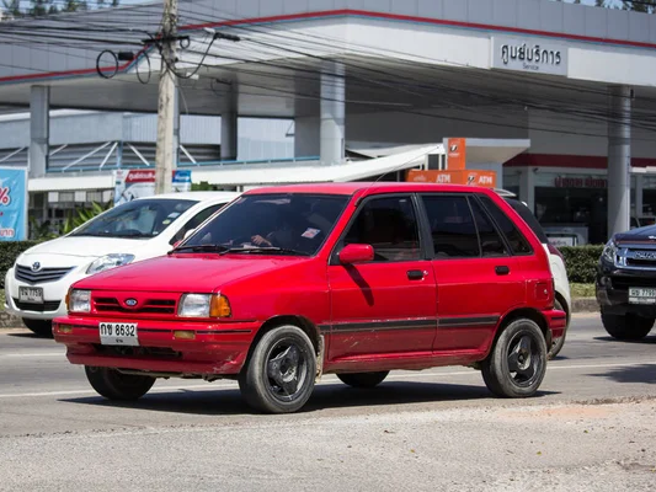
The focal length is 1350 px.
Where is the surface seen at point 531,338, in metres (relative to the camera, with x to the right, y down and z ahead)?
(1.64, 0.75, 10.93)

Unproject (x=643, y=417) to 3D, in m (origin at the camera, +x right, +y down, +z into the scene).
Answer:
(2.19, 1.19, 9.42)

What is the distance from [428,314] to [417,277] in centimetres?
31

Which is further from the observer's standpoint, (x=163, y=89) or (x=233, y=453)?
(x=163, y=89)

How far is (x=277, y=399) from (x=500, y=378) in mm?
2172

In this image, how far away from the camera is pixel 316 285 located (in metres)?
9.50

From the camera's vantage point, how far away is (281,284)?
30.5 ft

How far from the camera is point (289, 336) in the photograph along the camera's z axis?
9.31 metres

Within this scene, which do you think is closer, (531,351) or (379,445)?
(379,445)

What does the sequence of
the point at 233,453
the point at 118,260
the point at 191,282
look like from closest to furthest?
the point at 233,453, the point at 191,282, the point at 118,260

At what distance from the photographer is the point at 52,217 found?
65.2 m

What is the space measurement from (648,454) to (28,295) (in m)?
10.6

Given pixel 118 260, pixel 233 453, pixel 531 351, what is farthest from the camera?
pixel 118 260

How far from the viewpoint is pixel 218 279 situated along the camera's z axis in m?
9.14

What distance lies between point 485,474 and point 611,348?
409 inches

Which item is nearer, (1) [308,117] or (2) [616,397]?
(2) [616,397]

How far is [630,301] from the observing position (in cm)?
1771

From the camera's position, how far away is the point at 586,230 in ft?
204

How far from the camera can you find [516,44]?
163ft

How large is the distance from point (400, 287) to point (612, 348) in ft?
25.9

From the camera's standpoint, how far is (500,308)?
10.6 m

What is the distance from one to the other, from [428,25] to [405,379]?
36.6m

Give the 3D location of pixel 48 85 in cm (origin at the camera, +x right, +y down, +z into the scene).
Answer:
(-1161, -667, 5611)
